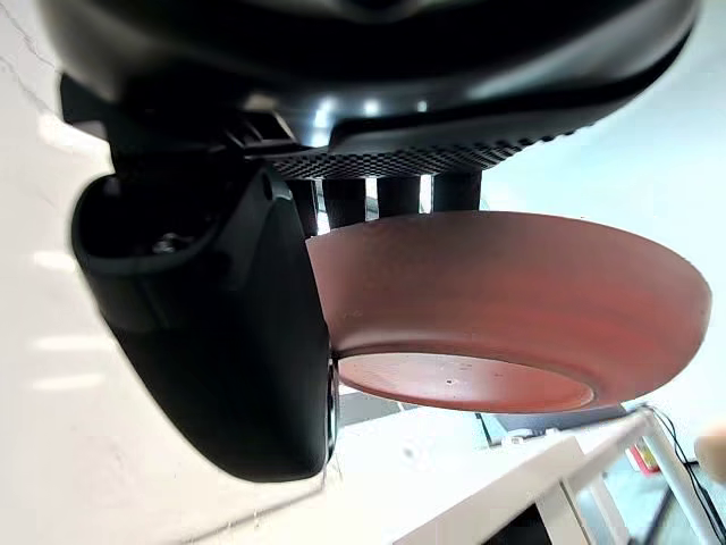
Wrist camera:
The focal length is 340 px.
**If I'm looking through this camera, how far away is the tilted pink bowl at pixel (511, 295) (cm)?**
8.6 centimeters.

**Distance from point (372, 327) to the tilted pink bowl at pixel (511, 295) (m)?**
0.036 meters.

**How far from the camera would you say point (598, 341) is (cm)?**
8.9 centimeters.

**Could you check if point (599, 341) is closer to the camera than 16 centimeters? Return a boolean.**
True

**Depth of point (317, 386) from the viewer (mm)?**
74 millimeters.

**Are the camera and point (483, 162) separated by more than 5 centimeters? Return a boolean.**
True

